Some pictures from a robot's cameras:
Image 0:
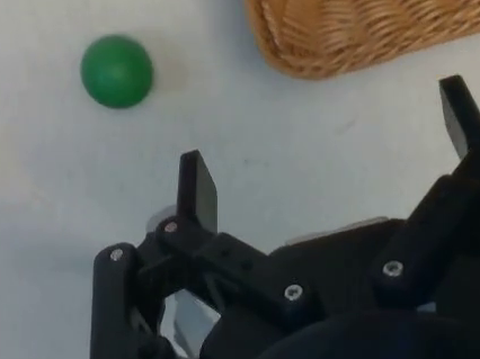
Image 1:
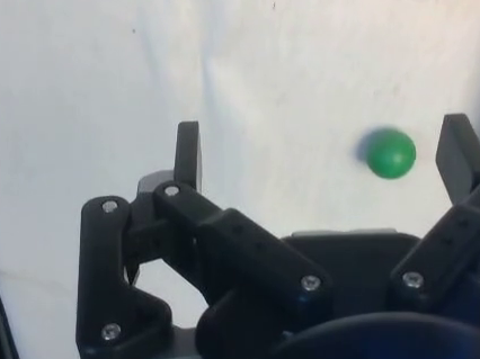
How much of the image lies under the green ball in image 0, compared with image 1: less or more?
more
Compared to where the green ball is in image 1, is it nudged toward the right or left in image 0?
left
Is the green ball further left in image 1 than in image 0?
no
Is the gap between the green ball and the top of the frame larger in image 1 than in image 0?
yes
